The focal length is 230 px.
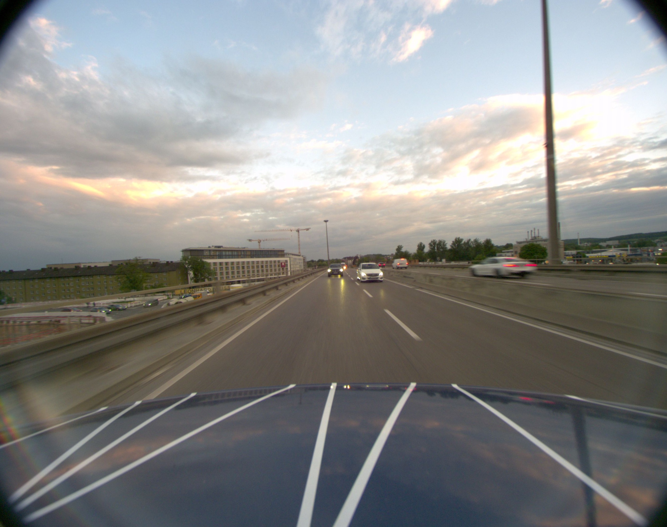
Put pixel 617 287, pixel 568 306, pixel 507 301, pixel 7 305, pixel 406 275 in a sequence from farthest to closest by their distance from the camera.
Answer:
pixel 7 305 → pixel 406 275 → pixel 617 287 → pixel 507 301 → pixel 568 306

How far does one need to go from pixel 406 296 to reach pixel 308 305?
15.1 ft

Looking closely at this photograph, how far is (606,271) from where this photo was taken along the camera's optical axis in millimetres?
12873

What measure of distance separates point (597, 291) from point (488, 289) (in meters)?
4.69

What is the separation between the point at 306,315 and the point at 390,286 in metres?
9.18

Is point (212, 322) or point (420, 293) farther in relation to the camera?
point (420, 293)

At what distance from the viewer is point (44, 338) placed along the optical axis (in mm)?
40513

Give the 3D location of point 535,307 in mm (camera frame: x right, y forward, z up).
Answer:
(5583, 6516, -1162)

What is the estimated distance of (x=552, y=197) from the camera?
2141 centimetres

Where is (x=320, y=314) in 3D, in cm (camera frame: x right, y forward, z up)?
(-46, 774, -161)

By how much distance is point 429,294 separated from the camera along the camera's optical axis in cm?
1157

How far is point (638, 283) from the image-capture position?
11.1m

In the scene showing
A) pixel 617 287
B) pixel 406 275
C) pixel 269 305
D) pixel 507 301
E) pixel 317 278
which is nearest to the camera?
pixel 507 301

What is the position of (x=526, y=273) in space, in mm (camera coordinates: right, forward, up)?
(10998, 13432, -422)

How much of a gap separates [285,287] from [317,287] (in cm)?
230

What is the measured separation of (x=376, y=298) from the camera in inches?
422

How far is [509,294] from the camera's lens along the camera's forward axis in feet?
24.7

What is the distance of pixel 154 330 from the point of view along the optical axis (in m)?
4.17

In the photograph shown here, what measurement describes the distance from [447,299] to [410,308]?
2736mm

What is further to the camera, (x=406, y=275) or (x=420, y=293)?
(x=406, y=275)

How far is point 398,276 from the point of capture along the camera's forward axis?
21.3 m

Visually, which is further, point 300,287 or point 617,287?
point 300,287

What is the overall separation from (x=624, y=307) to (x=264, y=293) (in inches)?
427
